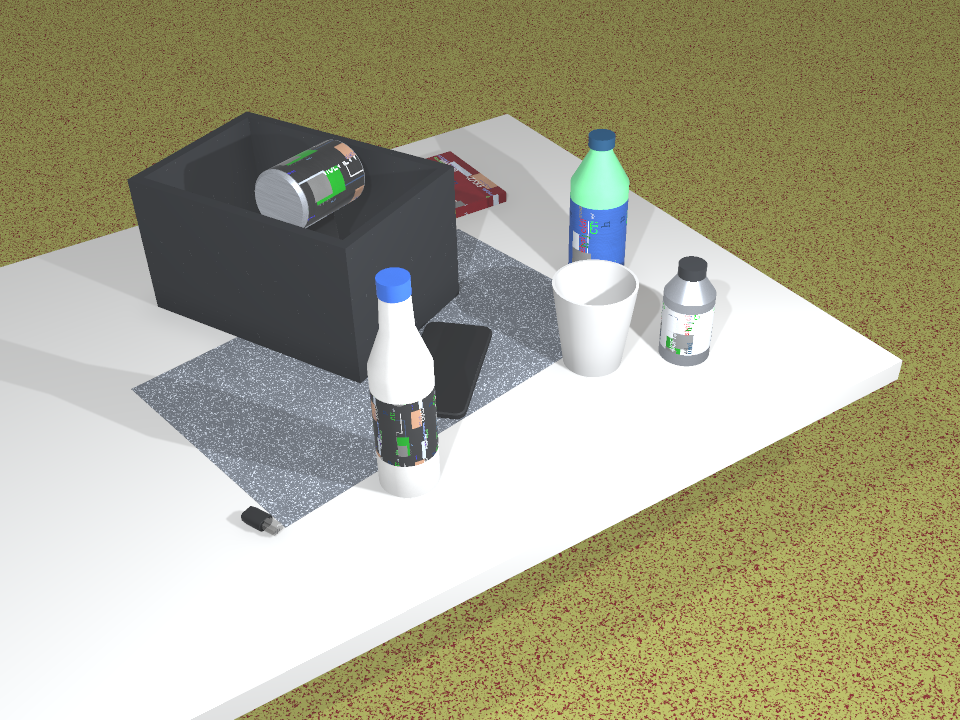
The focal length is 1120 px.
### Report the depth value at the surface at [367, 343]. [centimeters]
Roughly 119.3 cm.

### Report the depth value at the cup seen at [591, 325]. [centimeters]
Roughly 115.1 cm.

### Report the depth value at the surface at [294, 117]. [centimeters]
Roughly 337.8 cm.

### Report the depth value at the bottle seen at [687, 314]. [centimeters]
Roughly 117.5 cm.

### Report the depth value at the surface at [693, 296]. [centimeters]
Roughly 116.7 cm.

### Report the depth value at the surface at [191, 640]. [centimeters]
Roughly 93.5 cm.

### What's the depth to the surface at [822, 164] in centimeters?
The depth is 305.5 cm.

